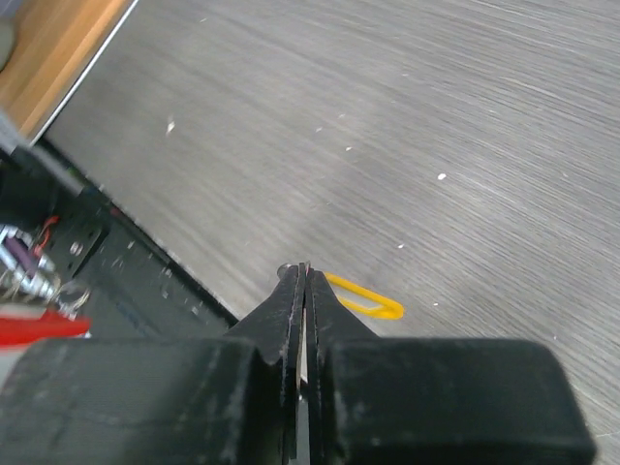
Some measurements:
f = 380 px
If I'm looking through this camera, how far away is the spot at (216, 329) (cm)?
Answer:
Approx. 32.8 centimetres.
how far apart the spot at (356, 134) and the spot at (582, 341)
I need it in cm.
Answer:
Approx. 22.0 centimetres.
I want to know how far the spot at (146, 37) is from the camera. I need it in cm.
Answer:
Approx. 43.7 centimetres.
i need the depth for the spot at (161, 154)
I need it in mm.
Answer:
Approx. 392 millimetres.
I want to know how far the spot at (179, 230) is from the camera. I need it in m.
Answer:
Approx. 0.364 metres.
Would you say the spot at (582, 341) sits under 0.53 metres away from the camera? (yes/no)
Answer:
Yes.
